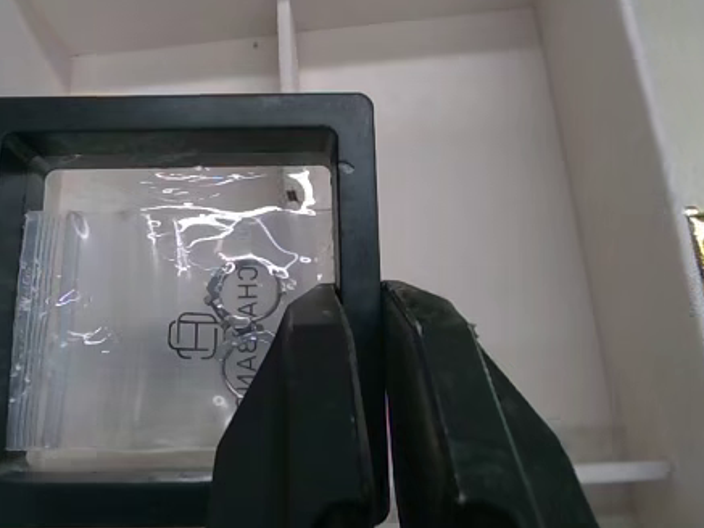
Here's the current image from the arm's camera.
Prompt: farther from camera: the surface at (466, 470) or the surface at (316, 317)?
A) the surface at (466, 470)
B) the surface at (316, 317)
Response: B

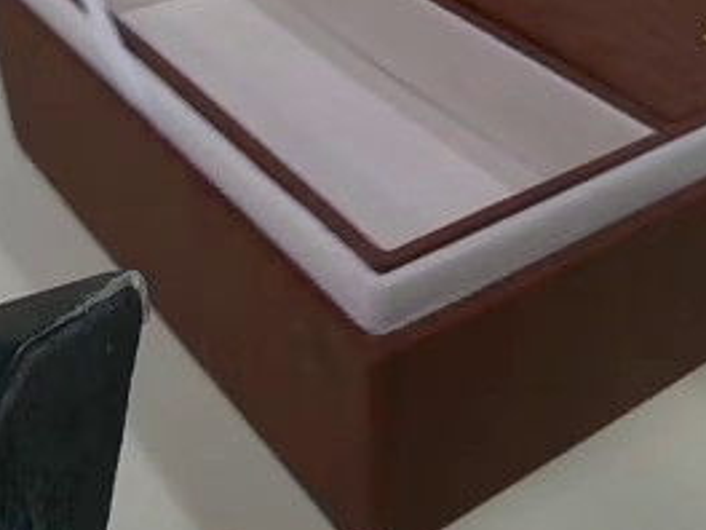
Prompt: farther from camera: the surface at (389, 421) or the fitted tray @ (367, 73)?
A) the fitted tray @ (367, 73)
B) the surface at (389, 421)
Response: A

